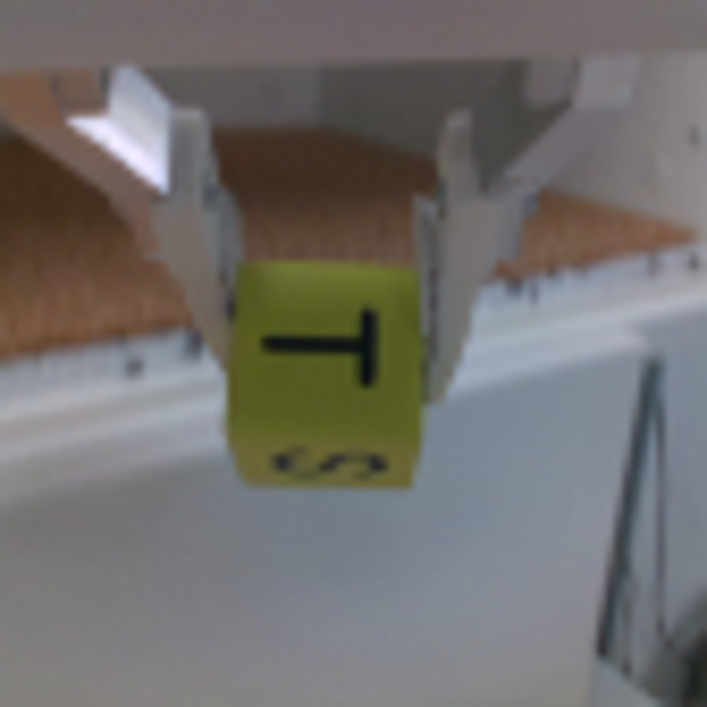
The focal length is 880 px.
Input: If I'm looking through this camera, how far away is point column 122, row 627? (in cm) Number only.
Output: 23.1
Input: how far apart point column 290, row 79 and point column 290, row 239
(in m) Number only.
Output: 0.329
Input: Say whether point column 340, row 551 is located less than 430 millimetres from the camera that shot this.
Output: yes
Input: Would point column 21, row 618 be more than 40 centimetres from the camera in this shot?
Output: no
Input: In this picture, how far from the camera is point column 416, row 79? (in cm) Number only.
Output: 54.9
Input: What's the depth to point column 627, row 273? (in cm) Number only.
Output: 35.7
